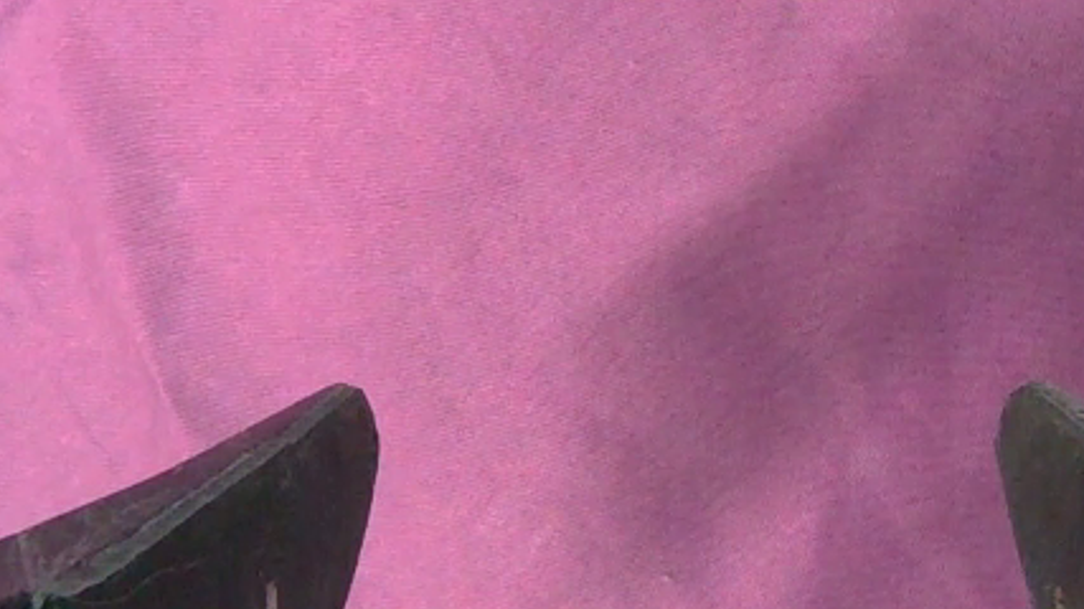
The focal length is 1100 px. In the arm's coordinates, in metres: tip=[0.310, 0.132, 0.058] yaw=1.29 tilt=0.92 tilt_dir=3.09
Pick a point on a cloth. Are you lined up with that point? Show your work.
Cloth: pixel (676, 57)
Spot straight below the gripper: (772, 379)
Gap right in the picture: about -0.017 m
Gap up in the picture: about 0.060 m
Picture right, in the arm's axes = (cos(yaw), sin(yaw)) = (cos(1.29), sin(1.29)) = (0.277, 0.961)
Picture up, in the arm's axes = (-sin(yaw), cos(yaw)) = (-0.961, 0.277)
Move = gap right * picture right + gap up * picture up = -0.017 * (0.277, 0.961) + 0.060 * (-0.961, 0.277) = (-0.062, 0.000) m
Target = tip + move = (0.310, 0.132) + (-0.062, 0.000) = (0.248, 0.132) m
Distance to move = sqrt((-0.062)^2 + 0.000^2) = 0.062 m
Lined up (within 0.02 m)? 0.062 >= 0.02, so no
